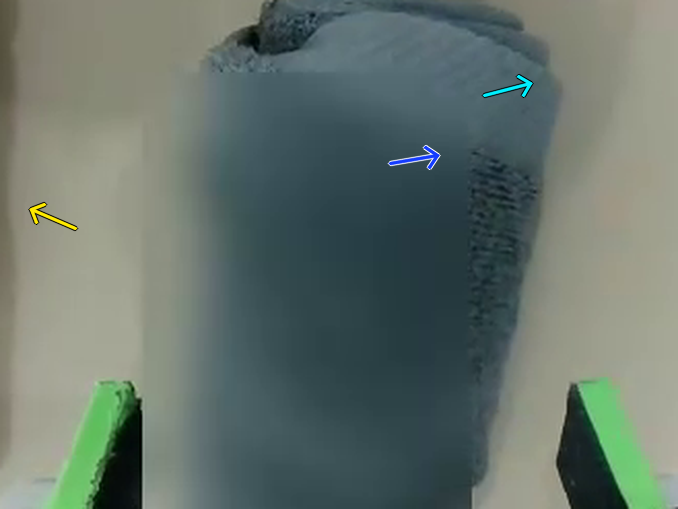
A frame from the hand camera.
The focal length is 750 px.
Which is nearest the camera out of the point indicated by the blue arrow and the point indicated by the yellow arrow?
The point indicated by the blue arrow
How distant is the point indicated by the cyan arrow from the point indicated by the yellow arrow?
Approx. 16.6 centimeters
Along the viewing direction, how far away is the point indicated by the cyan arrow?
Approx. 14.9 centimeters
